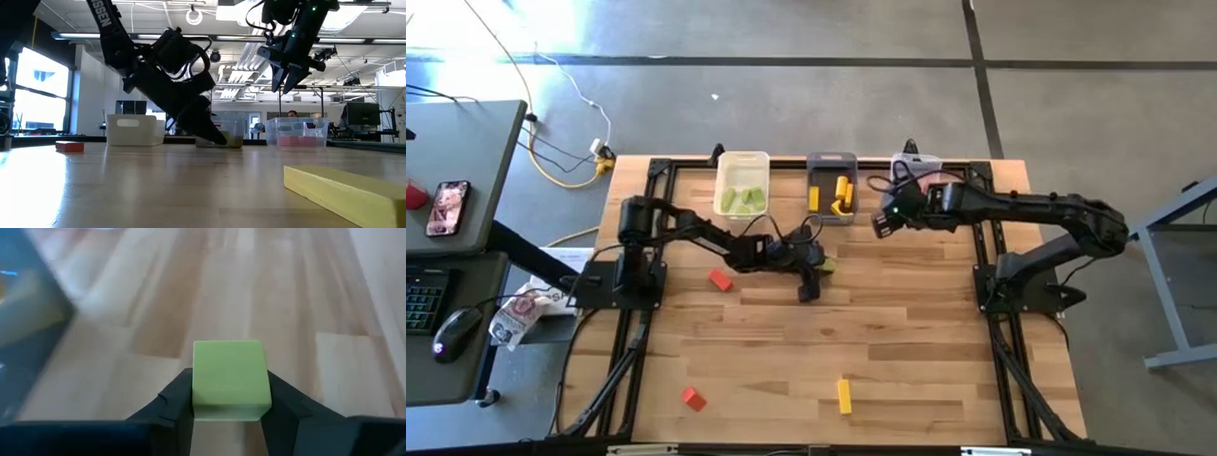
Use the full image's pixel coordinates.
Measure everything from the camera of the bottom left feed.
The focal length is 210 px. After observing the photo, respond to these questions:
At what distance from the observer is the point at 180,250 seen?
205 millimetres

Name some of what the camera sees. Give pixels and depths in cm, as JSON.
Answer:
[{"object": "light green cube", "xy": [230, 379], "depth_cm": 8.3}]

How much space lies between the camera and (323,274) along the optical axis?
0.563ft

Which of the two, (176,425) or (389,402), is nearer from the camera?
(176,425)

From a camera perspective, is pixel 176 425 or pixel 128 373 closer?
pixel 176 425

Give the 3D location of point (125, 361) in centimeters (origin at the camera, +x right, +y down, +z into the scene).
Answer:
(-5.2, 1.4, 14.5)

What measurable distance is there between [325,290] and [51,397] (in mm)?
208

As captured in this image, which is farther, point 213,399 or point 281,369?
point 281,369

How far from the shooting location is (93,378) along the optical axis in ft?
0.46

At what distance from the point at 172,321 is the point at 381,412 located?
0.14 meters

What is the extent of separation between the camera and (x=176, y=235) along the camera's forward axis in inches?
8.65

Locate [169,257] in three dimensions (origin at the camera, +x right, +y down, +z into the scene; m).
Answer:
(-0.032, -0.080, 0.201)

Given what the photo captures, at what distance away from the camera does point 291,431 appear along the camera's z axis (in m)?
0.07

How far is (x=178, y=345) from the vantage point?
0.485ft

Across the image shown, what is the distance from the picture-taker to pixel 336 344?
0.450ft

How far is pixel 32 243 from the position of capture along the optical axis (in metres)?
0.13

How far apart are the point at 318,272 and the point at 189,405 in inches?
6.30
